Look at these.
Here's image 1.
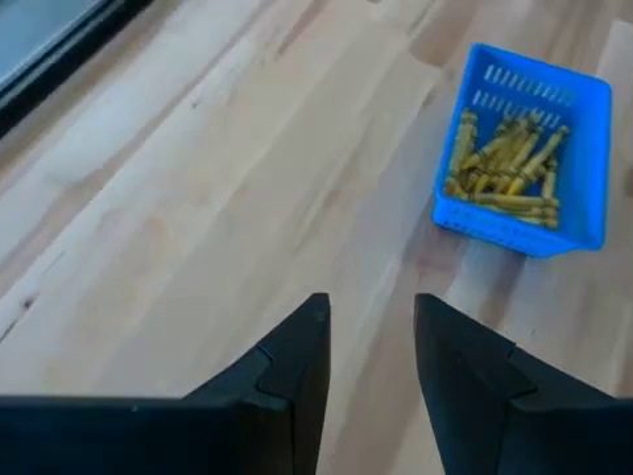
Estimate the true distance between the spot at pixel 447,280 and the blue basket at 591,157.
That's roughly 14.2cm.
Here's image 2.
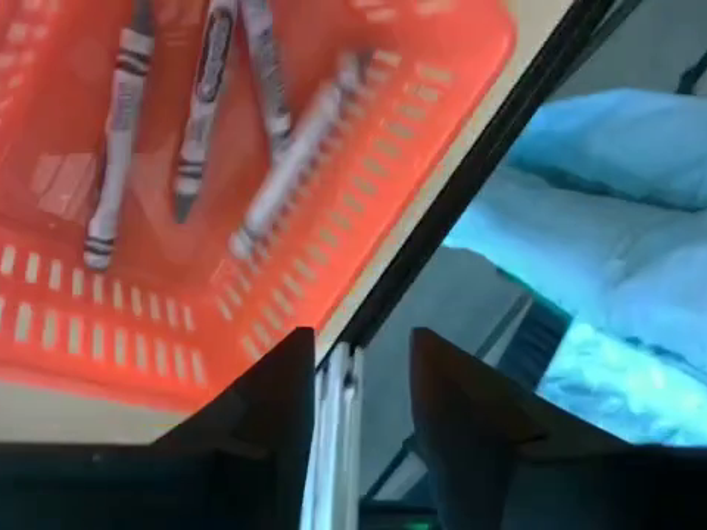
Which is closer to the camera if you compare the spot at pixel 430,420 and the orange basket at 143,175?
The closer one is the spot at pixel 430,420.
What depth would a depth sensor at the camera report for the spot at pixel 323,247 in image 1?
32.2cm.
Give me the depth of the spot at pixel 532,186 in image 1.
Its depth is about 34.5cm.
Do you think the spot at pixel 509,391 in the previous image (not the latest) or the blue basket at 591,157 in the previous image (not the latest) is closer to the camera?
The spot at pixel 509,391 in the previous image (not the latest), I think.
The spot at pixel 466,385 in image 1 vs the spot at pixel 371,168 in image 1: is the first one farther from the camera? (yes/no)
no
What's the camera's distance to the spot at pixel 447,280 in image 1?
31.4cm from the camera.
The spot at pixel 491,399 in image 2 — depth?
Roughly 7.2cm.
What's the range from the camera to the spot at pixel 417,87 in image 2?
Around 16.2cm.
